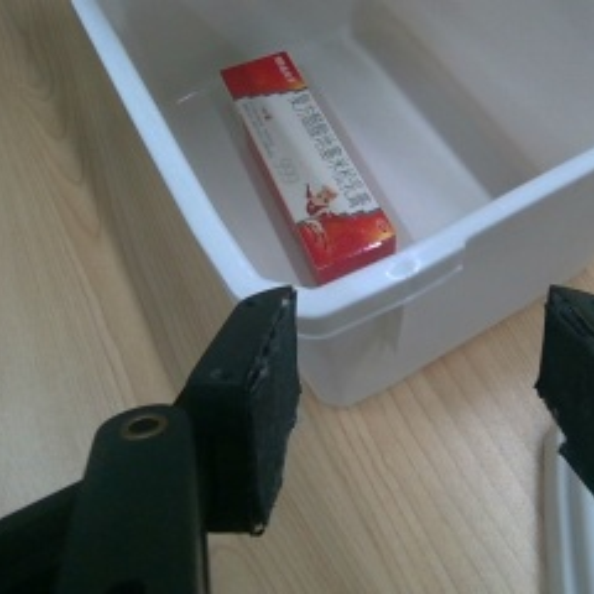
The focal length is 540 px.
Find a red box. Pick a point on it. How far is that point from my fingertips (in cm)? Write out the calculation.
Where the fingertips would meet: pixel (417, 338), depth ≈ 11.2 cm
Red box: pixel (330, 206), depth ≈ 25.7 cm
Forward = object depth - fingertip depth = 25.7 - 11.2 = 14.5 cm
Right of the fingertips ≈ -3.0 cm
Down from the fingertips ≈ -5.2 cm
Distance = √(forward² + right² + down²) = √(14.5² + (-3.0)² + (-5.2)²) = 15.7 cm
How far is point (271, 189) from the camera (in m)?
0.281
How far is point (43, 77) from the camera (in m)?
0.339
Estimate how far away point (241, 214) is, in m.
0.287
